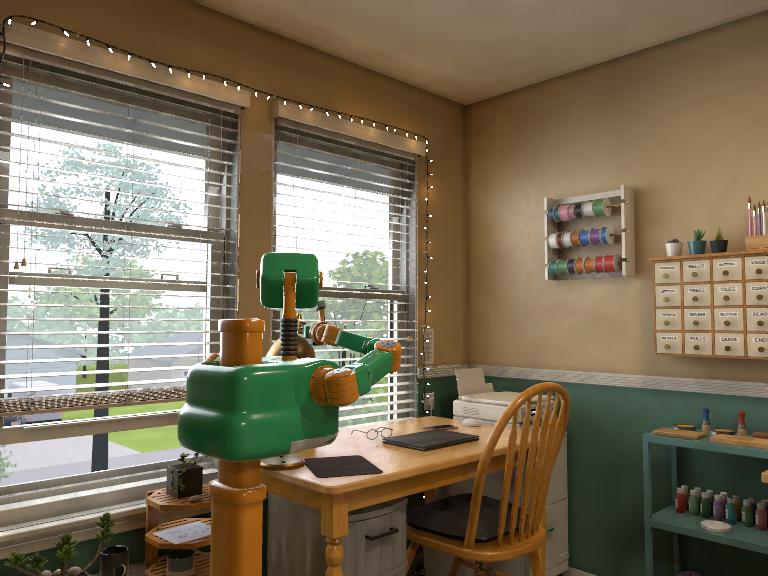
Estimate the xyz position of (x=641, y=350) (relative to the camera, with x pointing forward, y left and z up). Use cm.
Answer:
(276.4, -113.6, -27.6)

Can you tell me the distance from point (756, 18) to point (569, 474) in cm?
210.8

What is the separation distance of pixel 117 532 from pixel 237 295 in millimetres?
937

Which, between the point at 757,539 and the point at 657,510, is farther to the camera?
the point at 657,510

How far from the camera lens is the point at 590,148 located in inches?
117.32

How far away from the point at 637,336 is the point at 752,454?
0.729 metres

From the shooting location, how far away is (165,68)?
226.1 cm

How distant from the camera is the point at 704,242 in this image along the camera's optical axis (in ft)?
8.251

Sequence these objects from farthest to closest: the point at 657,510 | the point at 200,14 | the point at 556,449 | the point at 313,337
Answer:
the point at 657,510 → the point at 200,14 → the point at 556,449 → the point at 313,337

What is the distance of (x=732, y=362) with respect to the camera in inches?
98.32

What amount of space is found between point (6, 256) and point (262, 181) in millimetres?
984

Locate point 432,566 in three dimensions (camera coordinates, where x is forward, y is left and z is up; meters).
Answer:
(2.817, -0.218, -1.252)

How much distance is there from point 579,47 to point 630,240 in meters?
0.891

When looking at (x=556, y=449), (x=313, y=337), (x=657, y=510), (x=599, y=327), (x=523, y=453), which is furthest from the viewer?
(x=599, y=327)

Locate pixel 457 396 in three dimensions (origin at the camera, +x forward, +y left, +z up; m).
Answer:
(3.402, -0.399, -0.589)

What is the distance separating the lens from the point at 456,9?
2.461 metres

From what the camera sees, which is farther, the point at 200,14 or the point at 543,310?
the point at 543,310

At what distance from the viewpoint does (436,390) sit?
3.286 meters

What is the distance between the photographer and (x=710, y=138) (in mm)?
2591

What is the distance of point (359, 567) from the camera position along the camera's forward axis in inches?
75.32

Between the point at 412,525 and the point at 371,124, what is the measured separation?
1.828 m

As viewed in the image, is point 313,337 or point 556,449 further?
point 556,449

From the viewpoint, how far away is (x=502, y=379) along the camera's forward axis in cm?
329.1
